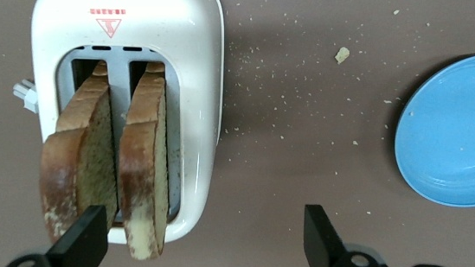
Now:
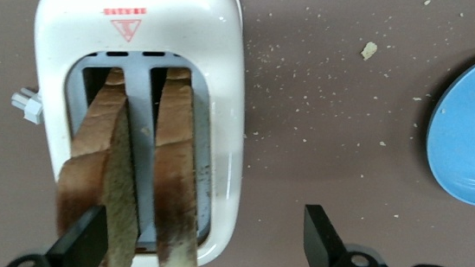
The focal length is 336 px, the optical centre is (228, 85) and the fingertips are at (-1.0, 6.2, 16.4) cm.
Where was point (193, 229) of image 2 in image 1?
[153, 195]
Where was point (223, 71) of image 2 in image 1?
[192, 65]
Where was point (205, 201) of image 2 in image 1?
[176, 182]
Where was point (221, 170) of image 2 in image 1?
[190, 153]
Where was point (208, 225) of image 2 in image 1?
[178, 203]
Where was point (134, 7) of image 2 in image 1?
[115, 8]
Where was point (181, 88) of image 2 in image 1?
[155, 79]
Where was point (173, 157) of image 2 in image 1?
[138, 133]
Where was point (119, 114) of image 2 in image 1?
[100, 99]
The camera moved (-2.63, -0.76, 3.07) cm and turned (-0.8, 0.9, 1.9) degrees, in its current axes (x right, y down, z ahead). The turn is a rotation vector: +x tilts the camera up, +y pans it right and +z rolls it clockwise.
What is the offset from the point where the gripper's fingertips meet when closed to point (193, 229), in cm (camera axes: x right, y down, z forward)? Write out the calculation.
Match in image 1: (153, 195)
Lens distortion: small
With the camera's turn undone = (153, 195) rotated by (0.8, -0.9, -1.9) degrees = (151, 193)
Disparity in x = 151 − 193 = -42 px
Pixels from centre = 151 − 228 = -77 px
Depth = (focal length × move right − pixels from centre × move ahead) / disparity = (336 × (-2.63) − (-77) × 3.07) / (-42) = (-883.68 − (-236.39)) / (-42) = -647.29 / (-42) = 15.4 cm
Right of the camera = (x − centre x) × depth / focal length = (193 − 228) × 15.4 / 336 = -1.6 cm
Down from the camera = (y − centre y) × depth / focal length = (229 − 85) × 15.4 / 336 = 6.6 cm
Offset = (right, down, depth) − fingertips = (-1.6, 6.6, 15.4) − (-1.0, 6.2, 16.4) = (-0.6, 0.4, -1.0) cm
Between the fingers? yes
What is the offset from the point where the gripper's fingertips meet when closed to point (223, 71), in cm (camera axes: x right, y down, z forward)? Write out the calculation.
Match in image 1: (192, 65)
Lens distortion: small
With the camera's turn undone = (192, 65) rotated by (0.8, -0.9, -1.9) degrees = (186, 62)
Disparity in x = 186 − 223 = -37 px
Pixels from centre = 186 − 228 = -42 px
Depth = (focal length × move right − pixels from centre × move ahead) / disparity = (336 × (-2.63) − (-42) × 3.07) / (-37) = (-883.68 − (-128.94)) / (-37) = -754.74 / (-37) = 20.4 cm
Right of the camera = (x − centre x) × depth / focal length = (223 − 228) × 20.4 / 336 = -0.3 cm
Down from the camera = (y − centre y) × depth / focal length = (71 − 85) × 20.4 / 336 = -0.8 cm
Offset = (right, down, depth) − fingertips = (-0.3, -0.8, 20.4) − (-1.0, 6.2, 16.4) = (0.7, -7.0, 4.0) cm
Between the fingers? no
